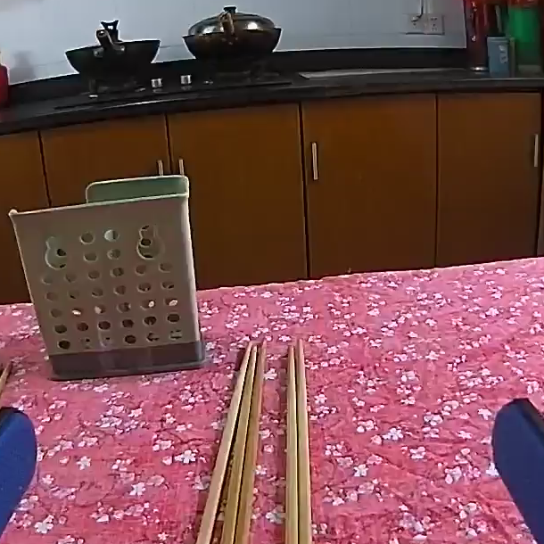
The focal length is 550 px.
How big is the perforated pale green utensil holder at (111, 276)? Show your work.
True span ≈ 15.1 cm
Edge pixels: (97, 182), (116, 375)
Span in the image = sqrt((116 - 97)^2 + (375 - 182)^2) = 194 px
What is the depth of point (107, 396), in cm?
37.9
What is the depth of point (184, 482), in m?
0.293
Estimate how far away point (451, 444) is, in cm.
30.4
